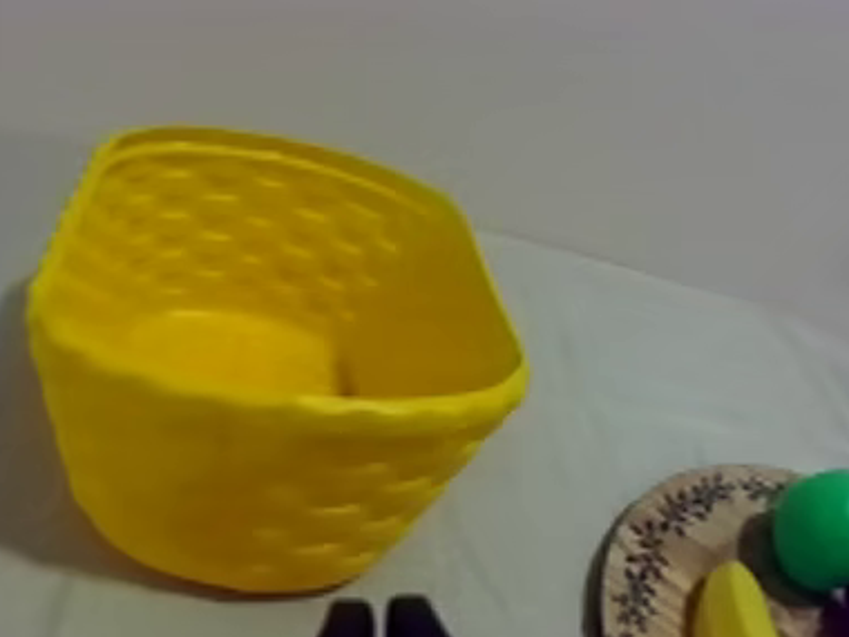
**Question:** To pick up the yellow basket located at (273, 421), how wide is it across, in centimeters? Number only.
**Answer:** 17

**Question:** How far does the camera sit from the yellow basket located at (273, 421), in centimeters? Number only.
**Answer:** 28

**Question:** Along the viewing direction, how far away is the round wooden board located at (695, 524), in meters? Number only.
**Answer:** 0.46

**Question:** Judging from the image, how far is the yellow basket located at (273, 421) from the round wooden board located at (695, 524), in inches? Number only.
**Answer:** 11

